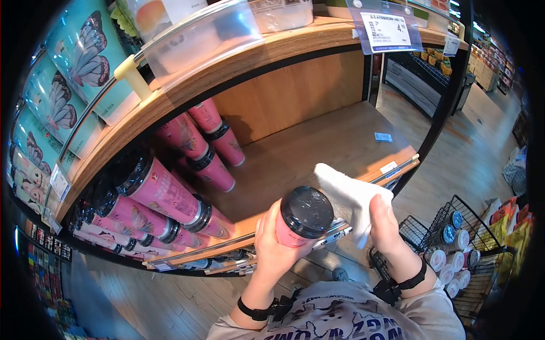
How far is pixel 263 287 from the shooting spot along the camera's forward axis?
0.267 meters

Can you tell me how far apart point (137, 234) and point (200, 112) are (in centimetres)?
34.8

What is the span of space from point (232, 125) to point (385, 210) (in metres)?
0.522

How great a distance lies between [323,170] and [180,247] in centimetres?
51.5

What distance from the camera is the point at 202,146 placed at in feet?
1.329

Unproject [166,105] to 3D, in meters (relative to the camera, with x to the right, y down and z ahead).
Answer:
(-0.080, -0.051, 0.105)

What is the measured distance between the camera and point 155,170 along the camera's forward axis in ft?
0.704

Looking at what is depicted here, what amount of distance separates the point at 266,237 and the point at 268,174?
31.4cm

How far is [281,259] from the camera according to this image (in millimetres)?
266

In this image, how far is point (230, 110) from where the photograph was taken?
53.0cm

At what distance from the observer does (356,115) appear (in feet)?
2.001

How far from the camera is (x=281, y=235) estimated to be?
27.8cm

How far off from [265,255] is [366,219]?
0.555 ft

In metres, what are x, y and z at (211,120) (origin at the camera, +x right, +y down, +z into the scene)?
(-0.164, -0.138, 0.425)

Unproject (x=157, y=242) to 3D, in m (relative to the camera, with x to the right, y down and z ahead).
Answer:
(-0.326, 0.196, 0.381)

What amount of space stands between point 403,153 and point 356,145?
0.584 feet

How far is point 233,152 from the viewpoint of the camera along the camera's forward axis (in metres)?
0.570

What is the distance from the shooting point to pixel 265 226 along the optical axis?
0.903 feet
